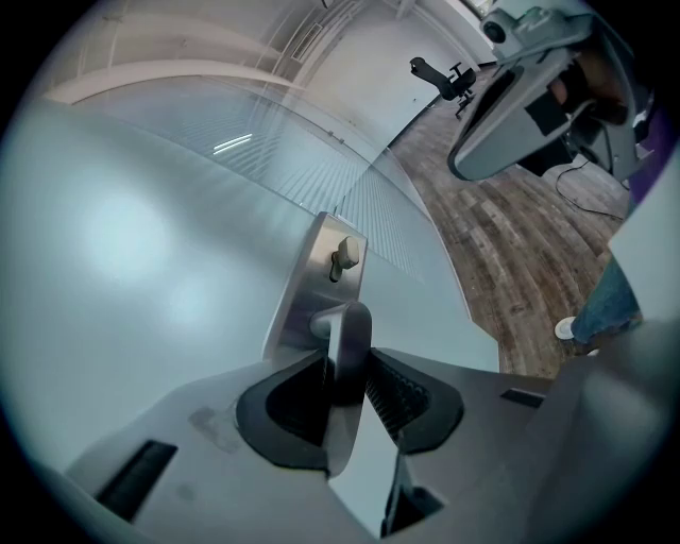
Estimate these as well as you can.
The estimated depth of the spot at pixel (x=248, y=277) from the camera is 230 millimeters.
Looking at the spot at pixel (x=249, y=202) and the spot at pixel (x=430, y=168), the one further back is the spot at pixel (x=430, y=168).
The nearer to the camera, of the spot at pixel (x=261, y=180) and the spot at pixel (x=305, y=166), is the spot at pixel (x=261, y=180).
